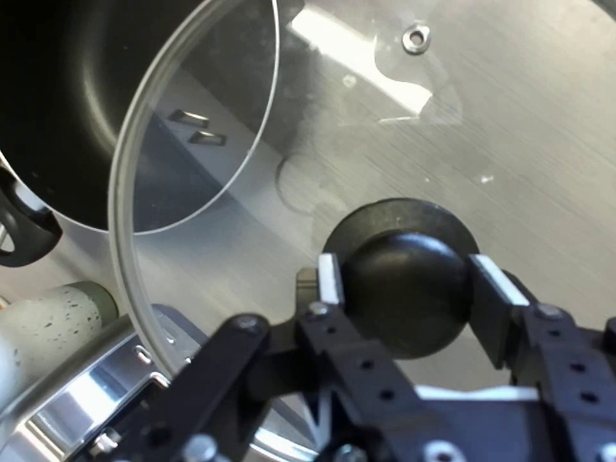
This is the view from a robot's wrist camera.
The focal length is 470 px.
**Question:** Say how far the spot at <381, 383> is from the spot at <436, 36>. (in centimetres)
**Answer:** 32.1 centimetres

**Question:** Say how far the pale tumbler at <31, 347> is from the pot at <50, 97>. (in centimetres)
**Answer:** 21.2 centimetres

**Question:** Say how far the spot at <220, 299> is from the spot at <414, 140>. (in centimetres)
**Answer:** 22.9 centimetres

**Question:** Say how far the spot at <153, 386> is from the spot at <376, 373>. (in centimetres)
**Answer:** 32.3 centimetres

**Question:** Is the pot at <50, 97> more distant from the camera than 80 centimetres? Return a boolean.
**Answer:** false

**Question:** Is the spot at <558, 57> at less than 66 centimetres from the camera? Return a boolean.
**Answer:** true

